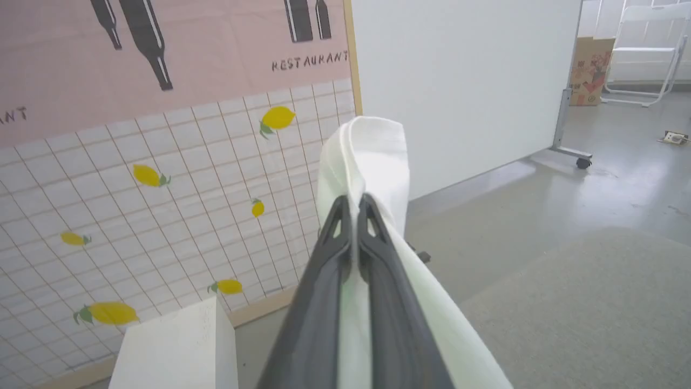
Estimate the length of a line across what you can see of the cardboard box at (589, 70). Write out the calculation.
Actual size ~ 46.7 cm
Edge pixels: (583, 105), (595, 39)
Size in the image = sqrt((595 - 583)**2 + (105 - 39)**2) = 67 px
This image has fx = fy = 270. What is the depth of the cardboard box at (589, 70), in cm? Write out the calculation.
Distance = focal length * actual size / size in the image = 270 * 46.7 / 67 = 188.2 cm
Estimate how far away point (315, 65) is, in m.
0.546
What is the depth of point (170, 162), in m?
0.510
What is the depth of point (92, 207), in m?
0.485
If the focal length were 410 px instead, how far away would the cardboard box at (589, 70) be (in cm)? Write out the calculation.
Distance = focal length * actual size / size in the image = 410 * 46.7 / 67 = 285.8 cm
